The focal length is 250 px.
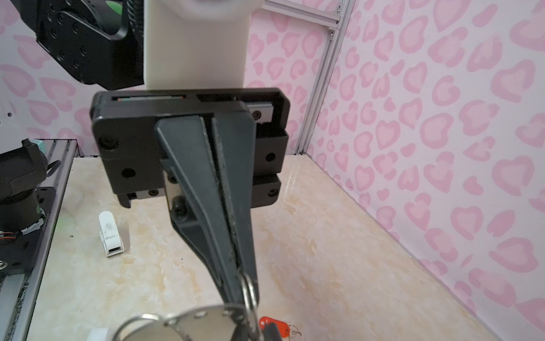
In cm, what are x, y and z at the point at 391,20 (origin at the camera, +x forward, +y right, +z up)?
(69.4, 29.7, 35.0)

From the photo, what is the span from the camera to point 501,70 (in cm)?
50.6

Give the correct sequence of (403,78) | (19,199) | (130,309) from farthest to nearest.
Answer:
(403,78)
(19,199)
(130,309)

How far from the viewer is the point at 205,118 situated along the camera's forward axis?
0.120m

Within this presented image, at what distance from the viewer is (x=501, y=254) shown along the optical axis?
491 millimetres

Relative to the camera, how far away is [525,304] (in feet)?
1.505

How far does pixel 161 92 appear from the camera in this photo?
12.8cm

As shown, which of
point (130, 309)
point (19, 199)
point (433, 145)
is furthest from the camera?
point (433, 145)

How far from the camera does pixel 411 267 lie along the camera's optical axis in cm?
56.7

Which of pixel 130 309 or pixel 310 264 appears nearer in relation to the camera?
pixel 130 309

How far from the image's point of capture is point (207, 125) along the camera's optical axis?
0.122 metres

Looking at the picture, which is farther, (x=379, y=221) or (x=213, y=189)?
(x=379, y=221)

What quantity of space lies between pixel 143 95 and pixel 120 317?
0.339 m

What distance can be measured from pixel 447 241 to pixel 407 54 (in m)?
0.418

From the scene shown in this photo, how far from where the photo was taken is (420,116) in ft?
2.061

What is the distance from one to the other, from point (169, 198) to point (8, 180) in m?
0.366

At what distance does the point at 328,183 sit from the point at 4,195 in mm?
718

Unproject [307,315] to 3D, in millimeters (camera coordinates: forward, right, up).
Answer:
(403, 56, -224)

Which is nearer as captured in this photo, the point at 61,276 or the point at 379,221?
the point at 61,276

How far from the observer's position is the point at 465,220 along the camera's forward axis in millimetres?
543

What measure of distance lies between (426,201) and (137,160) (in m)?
0.648

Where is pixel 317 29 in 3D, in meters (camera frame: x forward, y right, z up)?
(0.812, 0.133, 0.392)

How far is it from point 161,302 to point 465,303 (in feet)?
1.951
